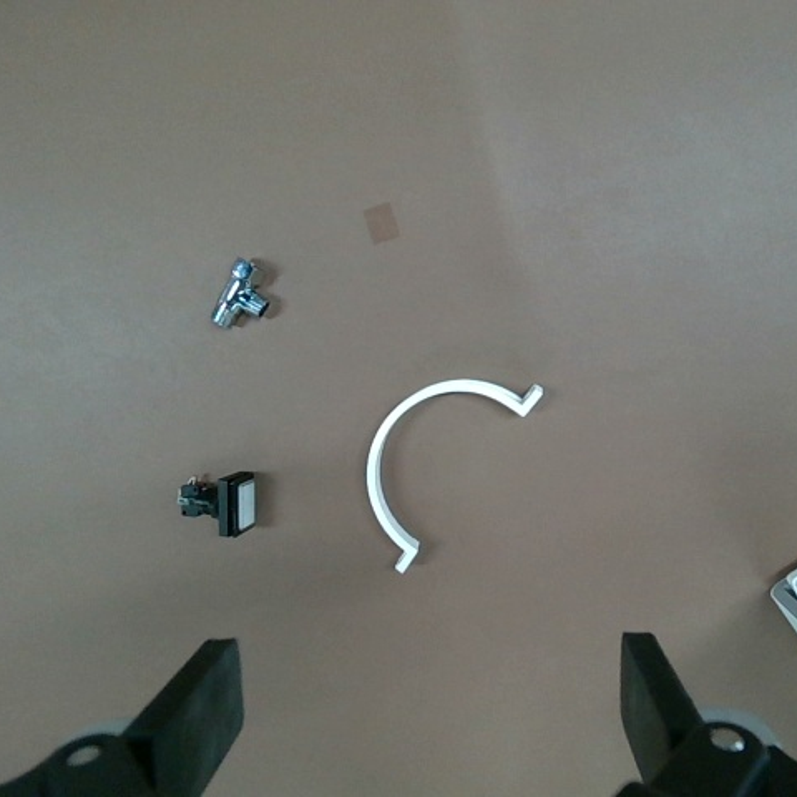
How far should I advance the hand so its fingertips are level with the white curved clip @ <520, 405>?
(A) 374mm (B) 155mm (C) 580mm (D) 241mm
(A)
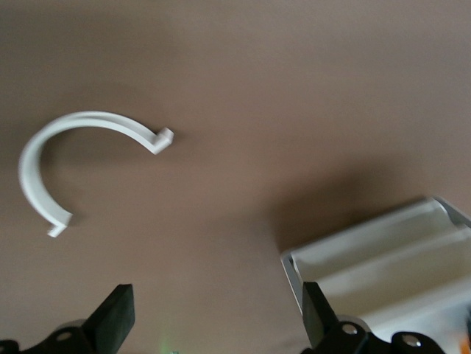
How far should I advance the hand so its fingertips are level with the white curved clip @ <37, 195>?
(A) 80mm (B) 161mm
(B)
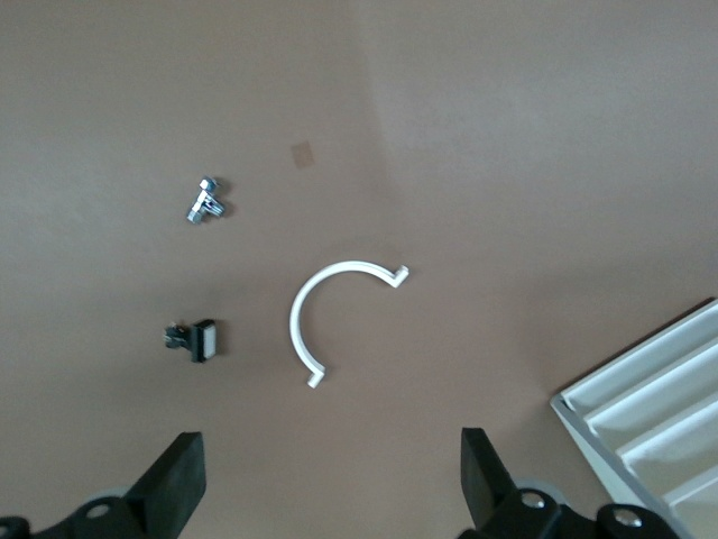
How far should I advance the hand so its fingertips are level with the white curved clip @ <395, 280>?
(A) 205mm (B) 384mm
(B)
